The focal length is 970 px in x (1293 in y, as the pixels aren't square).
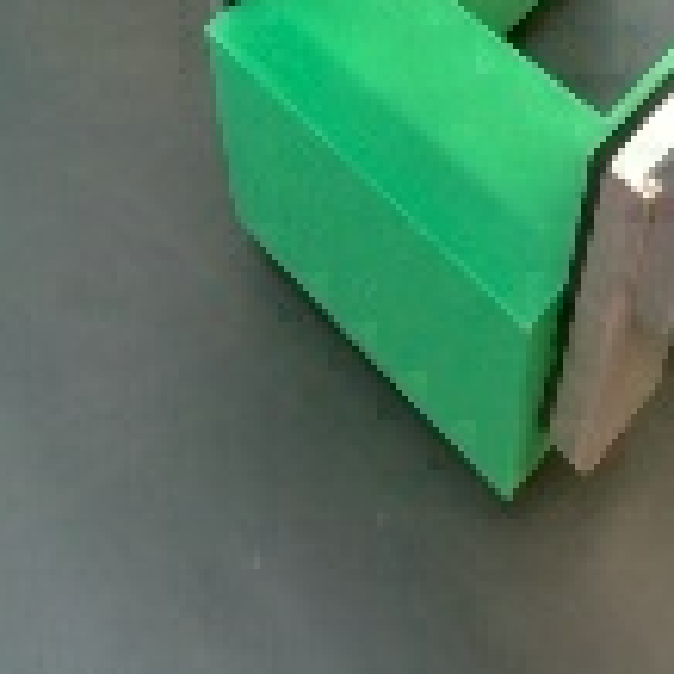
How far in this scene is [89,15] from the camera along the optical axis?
20.6 cm

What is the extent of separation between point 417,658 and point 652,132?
61mm

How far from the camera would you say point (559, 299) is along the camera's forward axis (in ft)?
0.421

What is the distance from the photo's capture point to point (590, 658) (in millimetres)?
131

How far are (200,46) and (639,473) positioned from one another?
10.9cm

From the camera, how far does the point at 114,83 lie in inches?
7.69

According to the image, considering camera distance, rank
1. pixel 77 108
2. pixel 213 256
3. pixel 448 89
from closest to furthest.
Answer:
1. pixel 448 89
2. pixel 213 256
3. pixel 77 108

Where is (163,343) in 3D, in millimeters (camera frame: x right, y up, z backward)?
(-29, -1, -163)

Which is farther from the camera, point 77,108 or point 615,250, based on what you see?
point 77,108

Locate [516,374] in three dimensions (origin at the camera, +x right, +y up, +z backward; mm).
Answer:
(24, -4, -131)

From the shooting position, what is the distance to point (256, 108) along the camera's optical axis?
0.155m

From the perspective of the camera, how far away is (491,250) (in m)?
0.132

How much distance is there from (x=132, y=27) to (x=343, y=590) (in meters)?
0.108

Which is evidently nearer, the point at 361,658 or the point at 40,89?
the point at 361,658

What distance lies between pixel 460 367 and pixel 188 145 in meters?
0.071

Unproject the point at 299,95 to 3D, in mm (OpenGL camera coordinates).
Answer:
(-5, 27, -148)

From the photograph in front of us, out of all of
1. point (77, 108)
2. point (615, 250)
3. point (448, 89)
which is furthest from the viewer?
point (77, 108)

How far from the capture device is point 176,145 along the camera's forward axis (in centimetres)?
18.6

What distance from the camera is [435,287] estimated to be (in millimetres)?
137

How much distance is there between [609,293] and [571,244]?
0.012m

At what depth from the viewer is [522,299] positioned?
127 mm

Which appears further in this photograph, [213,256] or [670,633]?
[213,256]
